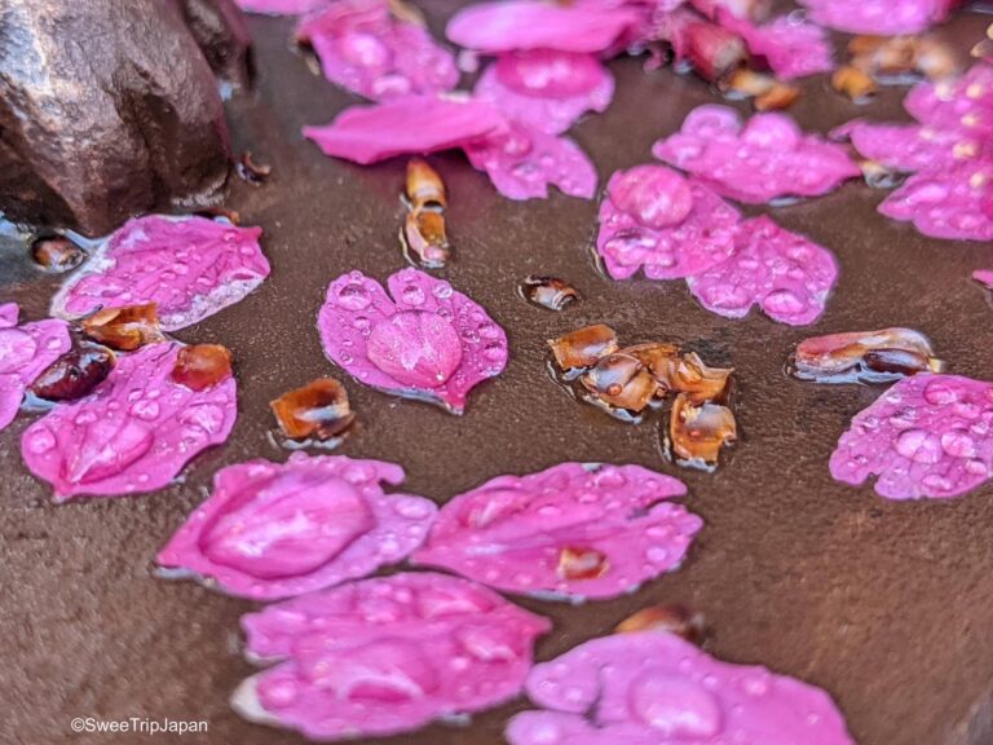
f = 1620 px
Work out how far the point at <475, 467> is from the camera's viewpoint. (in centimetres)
8.7 cm.
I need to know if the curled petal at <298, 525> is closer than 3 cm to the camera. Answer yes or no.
No.
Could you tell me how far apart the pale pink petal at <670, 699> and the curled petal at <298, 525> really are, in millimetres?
21 mm.
